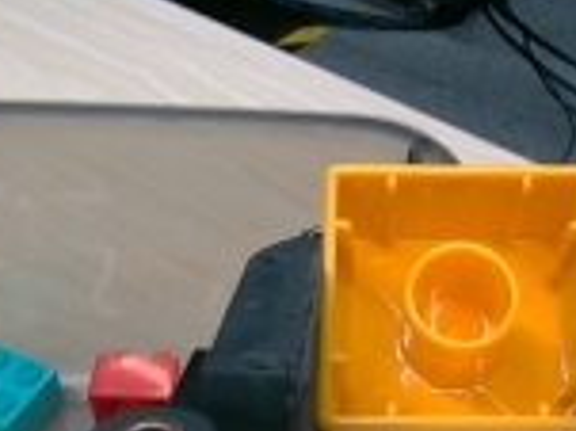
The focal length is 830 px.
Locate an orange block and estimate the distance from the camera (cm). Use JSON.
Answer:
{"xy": [463, 310], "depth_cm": 10.3}

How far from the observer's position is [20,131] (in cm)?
29.7

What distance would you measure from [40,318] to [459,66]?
59.30 inches

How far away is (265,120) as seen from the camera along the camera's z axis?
11.48 inches

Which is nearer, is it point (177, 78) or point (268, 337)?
point (268, 337)

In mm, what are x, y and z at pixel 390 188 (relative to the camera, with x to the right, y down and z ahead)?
(13, -3, 99)

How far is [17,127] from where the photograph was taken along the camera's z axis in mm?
296

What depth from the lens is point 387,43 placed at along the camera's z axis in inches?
70.62

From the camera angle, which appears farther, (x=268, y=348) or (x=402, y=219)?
(x=402, y=219)

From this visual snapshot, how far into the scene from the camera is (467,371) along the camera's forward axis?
0.305 ft

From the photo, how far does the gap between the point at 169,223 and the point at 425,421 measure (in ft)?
0.787

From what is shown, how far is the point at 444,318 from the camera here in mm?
103

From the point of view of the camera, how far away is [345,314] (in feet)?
0.321

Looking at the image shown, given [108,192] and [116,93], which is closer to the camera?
[108,192]

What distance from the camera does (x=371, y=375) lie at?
9.5 cm

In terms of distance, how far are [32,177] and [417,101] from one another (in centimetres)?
140.0

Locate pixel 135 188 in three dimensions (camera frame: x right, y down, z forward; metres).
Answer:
(-0.054, -0.009, 0.309)

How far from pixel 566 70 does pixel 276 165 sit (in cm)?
159.0
